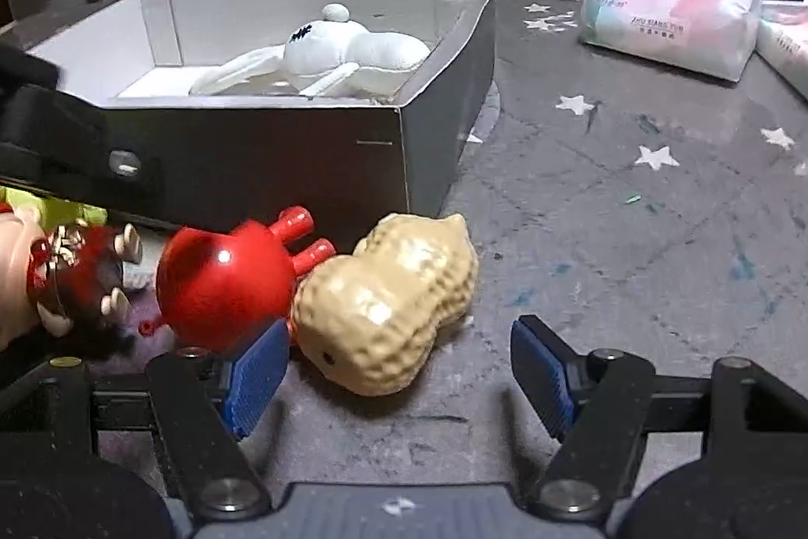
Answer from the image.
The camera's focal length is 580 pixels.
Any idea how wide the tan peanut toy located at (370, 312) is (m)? 0.036 m
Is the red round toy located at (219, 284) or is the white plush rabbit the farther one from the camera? the white plush rabbit
